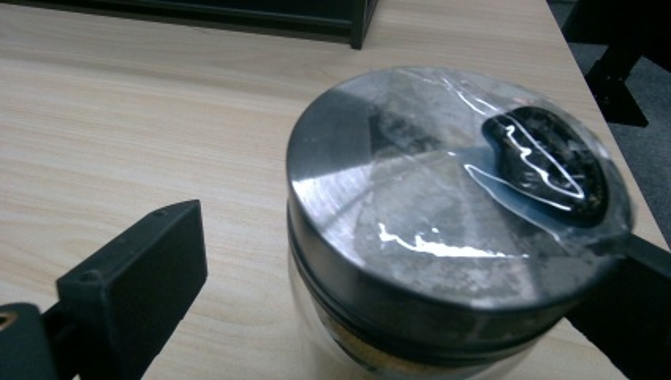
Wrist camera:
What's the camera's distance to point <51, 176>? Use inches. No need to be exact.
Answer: Approximately 8 in.
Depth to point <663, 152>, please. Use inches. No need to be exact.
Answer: The depth is 51 in.
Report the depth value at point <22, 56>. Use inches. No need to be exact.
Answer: That's 12 in.
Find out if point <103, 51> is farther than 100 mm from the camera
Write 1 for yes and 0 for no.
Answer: 1
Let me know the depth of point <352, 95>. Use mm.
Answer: Around 65 mm.
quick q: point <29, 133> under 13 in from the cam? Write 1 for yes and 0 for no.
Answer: 1
